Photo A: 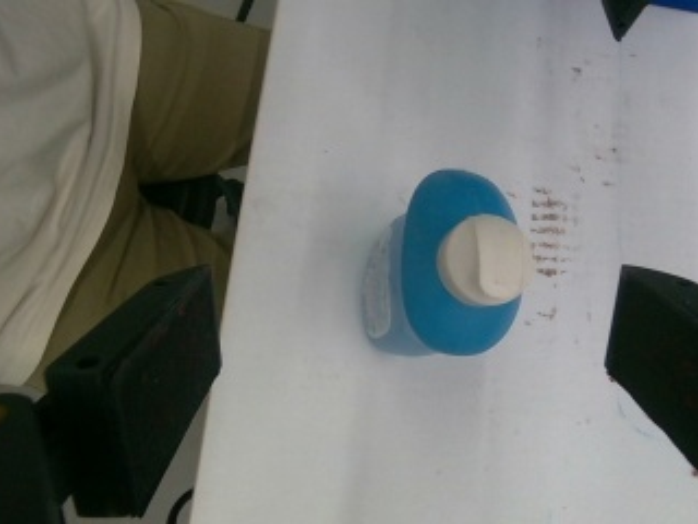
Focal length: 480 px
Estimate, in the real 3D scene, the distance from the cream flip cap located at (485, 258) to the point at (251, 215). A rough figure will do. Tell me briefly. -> Best guess: 23 cm.
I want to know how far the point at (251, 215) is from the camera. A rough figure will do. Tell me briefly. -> Looks like 36 cm.
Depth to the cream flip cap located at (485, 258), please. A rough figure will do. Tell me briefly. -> Close to 16 cm.
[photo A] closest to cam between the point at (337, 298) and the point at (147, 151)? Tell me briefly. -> The point at (337, 298).
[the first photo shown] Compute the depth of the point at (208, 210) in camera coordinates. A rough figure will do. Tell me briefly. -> Looks like 55 cm.
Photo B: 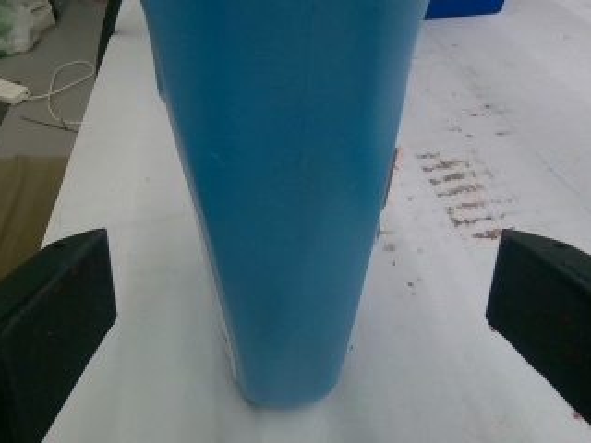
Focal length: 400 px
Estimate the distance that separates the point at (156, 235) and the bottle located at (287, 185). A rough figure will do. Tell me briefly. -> About 17 cm, straight-line.
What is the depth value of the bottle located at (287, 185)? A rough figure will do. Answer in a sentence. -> The depth is 7 cm.
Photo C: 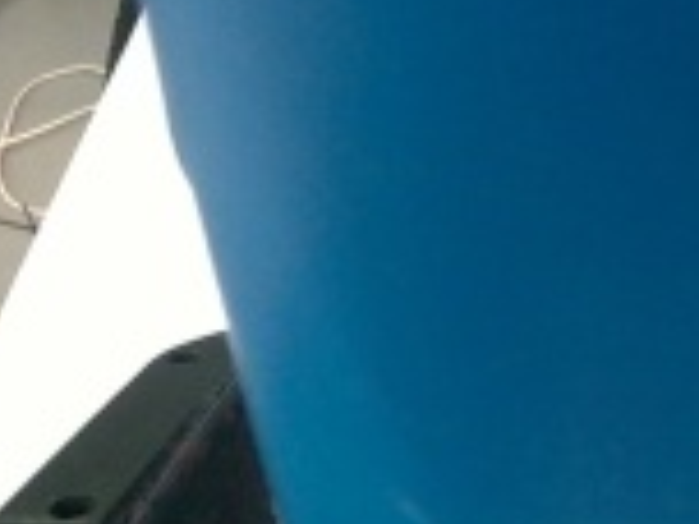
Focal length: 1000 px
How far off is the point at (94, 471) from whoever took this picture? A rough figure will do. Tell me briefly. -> 8 cm.
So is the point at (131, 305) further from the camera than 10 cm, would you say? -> yes
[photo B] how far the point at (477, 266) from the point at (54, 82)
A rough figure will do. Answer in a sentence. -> The distance is about 173 cm.
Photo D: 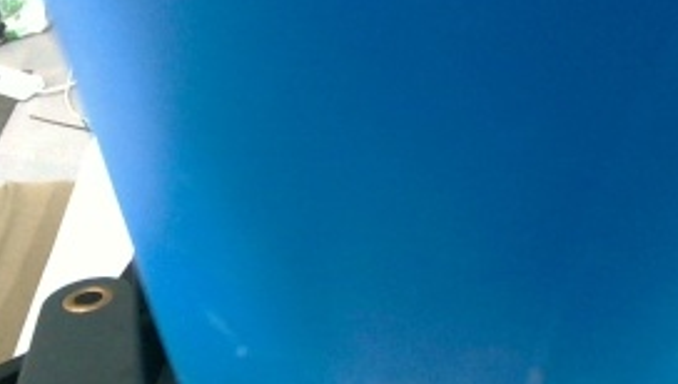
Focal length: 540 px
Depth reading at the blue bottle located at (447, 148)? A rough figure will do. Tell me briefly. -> Roughly 4 cm.
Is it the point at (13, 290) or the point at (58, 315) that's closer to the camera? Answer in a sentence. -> Pretty sure it's the point at (58, 315).
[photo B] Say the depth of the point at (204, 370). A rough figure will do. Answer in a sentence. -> The point at (204, 370) sits about 17 cm away.
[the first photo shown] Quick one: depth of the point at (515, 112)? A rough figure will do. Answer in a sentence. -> The point at (515, 112) sits about 39 cm away.
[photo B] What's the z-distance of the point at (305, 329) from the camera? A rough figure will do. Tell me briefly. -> About 11 cm from the camera.
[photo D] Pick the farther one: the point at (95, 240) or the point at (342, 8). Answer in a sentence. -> The point at (95, 240) is the farther one.
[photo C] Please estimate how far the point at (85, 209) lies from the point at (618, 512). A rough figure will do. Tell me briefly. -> About 26 cm apart.
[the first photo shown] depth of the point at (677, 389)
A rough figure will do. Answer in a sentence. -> That's 8 cm.
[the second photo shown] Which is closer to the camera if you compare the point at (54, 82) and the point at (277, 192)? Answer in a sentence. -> The point at (277, 192) is the nearer one.
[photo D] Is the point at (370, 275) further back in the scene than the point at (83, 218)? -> no
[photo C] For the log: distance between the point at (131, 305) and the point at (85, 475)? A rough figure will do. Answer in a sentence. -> It comes to 18 cm.
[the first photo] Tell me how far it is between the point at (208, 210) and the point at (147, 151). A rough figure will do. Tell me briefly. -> Straight line: 10 cm.
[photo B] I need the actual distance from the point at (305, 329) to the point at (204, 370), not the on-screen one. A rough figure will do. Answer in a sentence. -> My estimate is 8 cm.
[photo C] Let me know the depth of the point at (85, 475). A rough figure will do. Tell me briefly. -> Depth: 8 cm.
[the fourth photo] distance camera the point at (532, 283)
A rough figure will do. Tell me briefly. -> Approximately 5 cm.
